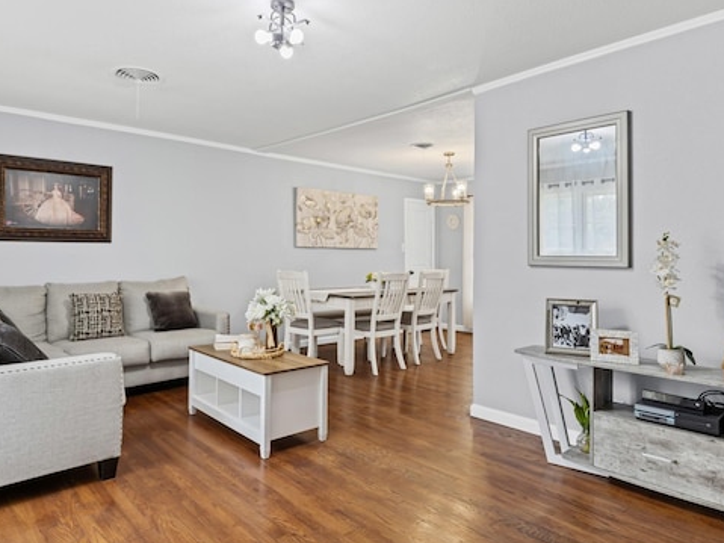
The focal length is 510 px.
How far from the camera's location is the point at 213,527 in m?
2.18

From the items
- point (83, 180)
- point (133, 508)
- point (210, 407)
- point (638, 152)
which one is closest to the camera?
point (133, 508)

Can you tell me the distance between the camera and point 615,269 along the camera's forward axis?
3.02 meters

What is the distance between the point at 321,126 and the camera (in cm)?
479

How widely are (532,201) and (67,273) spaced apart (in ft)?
13.1

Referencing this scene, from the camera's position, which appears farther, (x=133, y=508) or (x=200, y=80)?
(x=200, y=80)

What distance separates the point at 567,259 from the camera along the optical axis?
3.20 meters

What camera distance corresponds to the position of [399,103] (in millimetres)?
4063

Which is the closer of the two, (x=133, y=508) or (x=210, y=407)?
(x=133, y=508)

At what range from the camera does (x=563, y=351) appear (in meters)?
2.93

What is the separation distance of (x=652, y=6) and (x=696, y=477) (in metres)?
2.22

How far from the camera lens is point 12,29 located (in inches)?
106

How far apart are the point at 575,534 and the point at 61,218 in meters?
4.54

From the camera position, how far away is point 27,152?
4.30 meters

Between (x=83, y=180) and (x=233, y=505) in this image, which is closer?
(x=233, y=505)

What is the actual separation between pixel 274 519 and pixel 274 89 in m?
2.84

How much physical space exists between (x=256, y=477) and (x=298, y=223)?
4.01m

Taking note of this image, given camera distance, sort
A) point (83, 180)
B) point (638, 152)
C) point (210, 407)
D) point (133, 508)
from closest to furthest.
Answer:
point (133, 508)
point (638, 152)
point (210, 407)
point (83, 180)

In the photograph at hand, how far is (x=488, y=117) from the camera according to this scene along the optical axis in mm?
3626

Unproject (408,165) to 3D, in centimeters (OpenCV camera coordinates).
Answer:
(61, -141, 677)

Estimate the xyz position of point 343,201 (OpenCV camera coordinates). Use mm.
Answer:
(-252, -941, 6869)

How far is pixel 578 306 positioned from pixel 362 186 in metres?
4.59

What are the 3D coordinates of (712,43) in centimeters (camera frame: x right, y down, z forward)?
(177, -116, 263)
